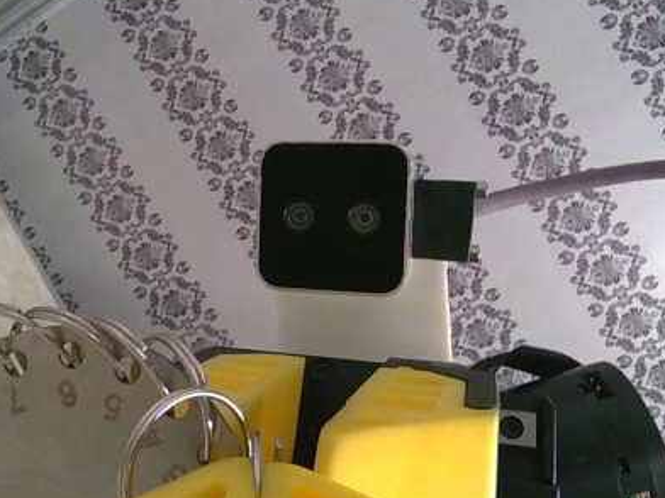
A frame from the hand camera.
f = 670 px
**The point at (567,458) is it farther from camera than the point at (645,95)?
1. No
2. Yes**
1

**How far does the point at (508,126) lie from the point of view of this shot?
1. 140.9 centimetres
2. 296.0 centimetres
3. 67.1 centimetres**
3

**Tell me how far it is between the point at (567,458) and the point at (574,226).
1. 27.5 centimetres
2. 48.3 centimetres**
2

